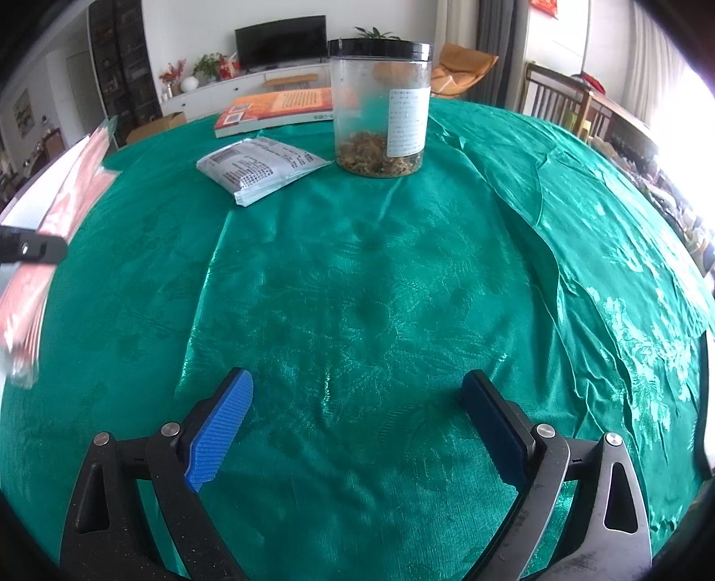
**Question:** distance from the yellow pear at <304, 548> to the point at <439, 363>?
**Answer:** I can't spot any yellow pear.

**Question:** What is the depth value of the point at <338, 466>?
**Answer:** roughly 9.2 cm

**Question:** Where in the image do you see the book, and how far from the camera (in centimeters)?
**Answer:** <273, 110>, 30.2 cm

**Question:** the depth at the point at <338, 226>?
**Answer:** roughly 17.5 cm

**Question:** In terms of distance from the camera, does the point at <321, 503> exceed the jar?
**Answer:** nope

